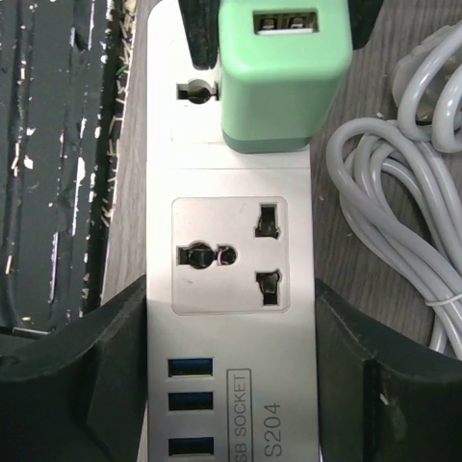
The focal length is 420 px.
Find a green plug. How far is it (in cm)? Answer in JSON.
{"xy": [286, 45], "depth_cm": 7.7}
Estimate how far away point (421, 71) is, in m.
0.167
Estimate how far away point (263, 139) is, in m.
0.103
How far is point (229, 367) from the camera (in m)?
0.116
